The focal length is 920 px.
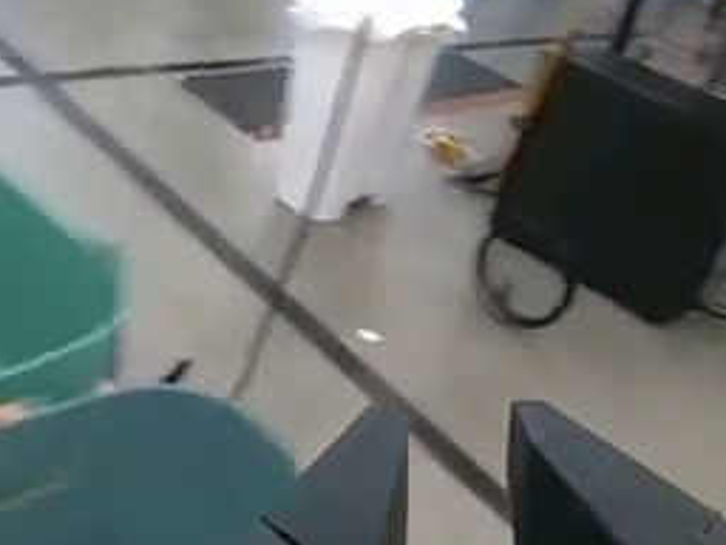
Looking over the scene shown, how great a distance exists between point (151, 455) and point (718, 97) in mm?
2313

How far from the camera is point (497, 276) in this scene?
2.486m

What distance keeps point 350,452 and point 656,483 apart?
0.091 ft

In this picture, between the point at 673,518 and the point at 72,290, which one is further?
the point at 72,290

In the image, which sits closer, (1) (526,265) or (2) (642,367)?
(2) (642,367)

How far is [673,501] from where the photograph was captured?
2.98 inches

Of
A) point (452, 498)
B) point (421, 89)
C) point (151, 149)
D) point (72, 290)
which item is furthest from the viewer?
point (151, 149)

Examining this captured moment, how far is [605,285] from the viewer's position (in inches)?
98.44

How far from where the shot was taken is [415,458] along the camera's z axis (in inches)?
73.11

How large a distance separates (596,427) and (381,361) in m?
0.511

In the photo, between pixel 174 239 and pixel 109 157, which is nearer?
pixel 174 239

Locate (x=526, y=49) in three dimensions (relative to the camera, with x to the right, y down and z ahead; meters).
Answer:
(0.772, -1.051, 4.333)

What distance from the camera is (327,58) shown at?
7.542ft

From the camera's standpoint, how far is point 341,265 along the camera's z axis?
2414 mm

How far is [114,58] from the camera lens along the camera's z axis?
10.704 ft

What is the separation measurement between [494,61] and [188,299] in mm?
2415

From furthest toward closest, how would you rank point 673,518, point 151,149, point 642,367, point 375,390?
point 151,149 → point 642,367 → point 375,390 → point 673,518

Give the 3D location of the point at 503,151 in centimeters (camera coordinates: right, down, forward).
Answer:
(50.1, -42.8, 326.9)

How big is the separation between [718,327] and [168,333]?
152.0cm

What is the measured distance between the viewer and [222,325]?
2.106 m

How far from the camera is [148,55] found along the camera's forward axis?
3.323 meters

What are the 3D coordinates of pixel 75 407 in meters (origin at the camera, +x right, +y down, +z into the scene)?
(-0.121, 0.057, 0.390)

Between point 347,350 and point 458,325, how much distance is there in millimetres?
332
